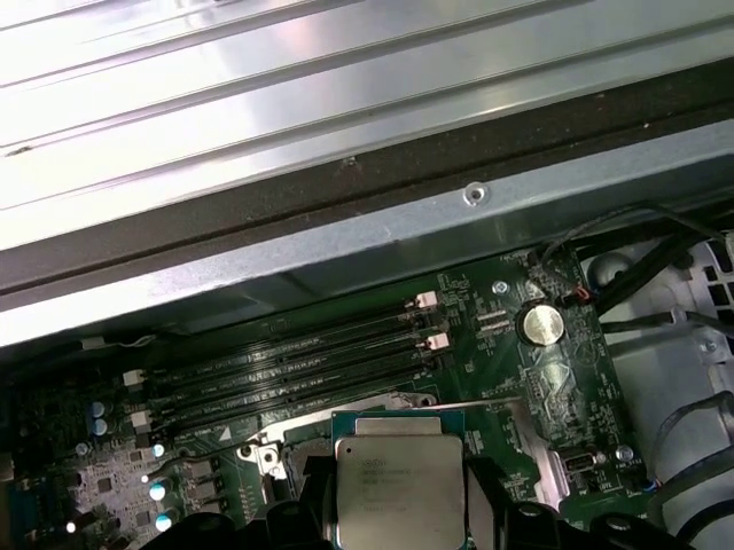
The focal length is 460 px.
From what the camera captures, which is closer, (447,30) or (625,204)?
(625,204)

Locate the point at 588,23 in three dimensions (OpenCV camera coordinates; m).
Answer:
(0.137, -0.159, 0.275)

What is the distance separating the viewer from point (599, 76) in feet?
0.893

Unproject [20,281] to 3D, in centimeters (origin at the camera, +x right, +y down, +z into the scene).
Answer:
(-6.7, 0.0, 8.7)

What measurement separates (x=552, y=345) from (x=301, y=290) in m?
0.131

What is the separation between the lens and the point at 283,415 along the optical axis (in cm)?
22.9

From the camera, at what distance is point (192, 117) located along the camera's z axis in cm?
27.8

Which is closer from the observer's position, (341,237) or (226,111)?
(341,237)

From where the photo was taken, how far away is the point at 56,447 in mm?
232

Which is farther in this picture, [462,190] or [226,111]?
[226,111]

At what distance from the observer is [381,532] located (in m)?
0.147

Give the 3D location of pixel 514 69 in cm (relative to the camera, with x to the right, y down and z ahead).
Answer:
(9.1, -12.9, 27.4)

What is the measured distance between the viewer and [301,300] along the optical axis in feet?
0.727

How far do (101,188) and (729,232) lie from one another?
342mm

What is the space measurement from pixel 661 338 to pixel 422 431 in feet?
0.547

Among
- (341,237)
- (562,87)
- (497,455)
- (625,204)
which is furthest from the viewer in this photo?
(562,87)

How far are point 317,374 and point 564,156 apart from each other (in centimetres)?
17.2

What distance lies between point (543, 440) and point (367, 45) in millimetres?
246

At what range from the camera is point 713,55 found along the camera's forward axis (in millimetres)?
271

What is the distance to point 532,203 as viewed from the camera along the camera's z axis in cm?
8.8

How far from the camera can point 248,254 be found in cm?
8.8

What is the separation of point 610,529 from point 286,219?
0.095 m

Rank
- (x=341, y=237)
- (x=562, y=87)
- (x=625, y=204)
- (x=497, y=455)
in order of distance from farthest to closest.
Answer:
(x=562, y=87) > (x=497, y=455) > (x=625, y=204) > (x=341, y=237)
